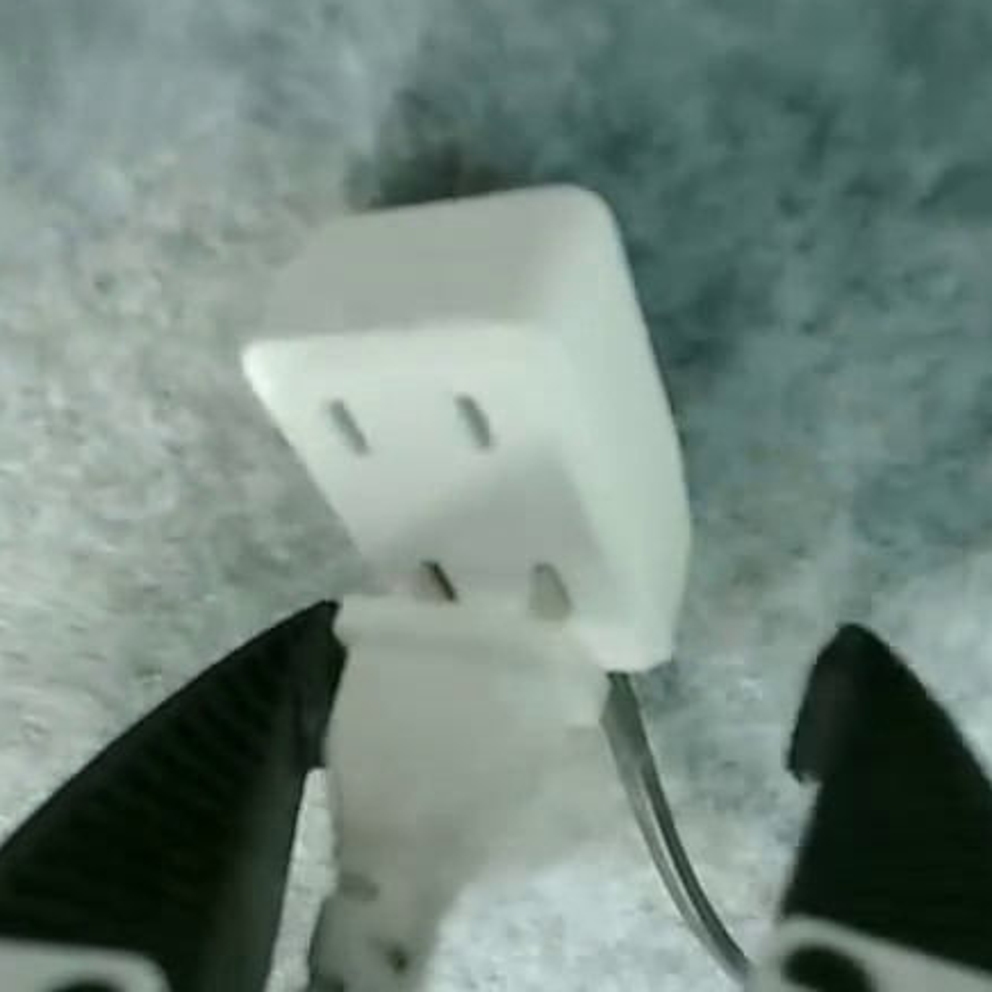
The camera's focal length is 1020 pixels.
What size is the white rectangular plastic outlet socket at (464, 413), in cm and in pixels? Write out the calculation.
True span ≈ 4.1 cm
Endpoints: (405, 208), (522, 612)
Apparent span = √((522 - 405)² + (612 - 208)²) = 421 px
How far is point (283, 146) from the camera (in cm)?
9.6
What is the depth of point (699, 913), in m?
0.17
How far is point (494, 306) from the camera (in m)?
0.08
